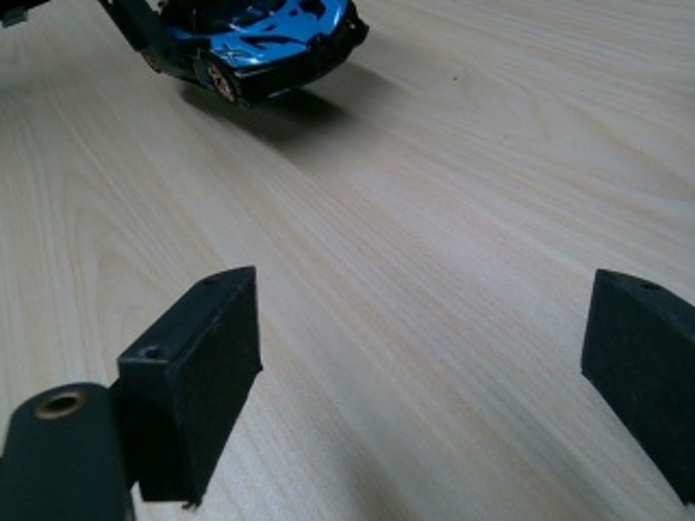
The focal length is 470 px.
(1) From the camera's point of view, is the spot at 38,155 or the spot at 674,357 farther away? Answer in a sentence.
Solution: It's the spot at 38,155.
(2) What depth would a depth sensor at the camera report for the spot at 670,176? [cm] Tell me briefly.
Solution: Maybe 15.5 cm.
(3) Give me the range from the camera to the spot at 580,363. [cm] Answer in a sentence.
Solution: Its depth is about 11.2 cm.
(4) I'd like the distance from the camera to the spot at 270,361. [cm] Tell me briefly.
Solution: Approximately 14.7 cm.
(5) Depth estimate for the spot at 433,135, please. [cm] Tell me briefly.
Solution: Approximately 20.1 cm.
(6) Tell me the distance between the camera and the spot at 439,278. [cm] Answer in a sentence.
Solution: That's 15.1 cm.
(7) Please compute the straight-line distance between the spot at 674,357 and the spot at 433,135. [cm] Answer in a sentence.
Solution: It's about 15.0 cm.
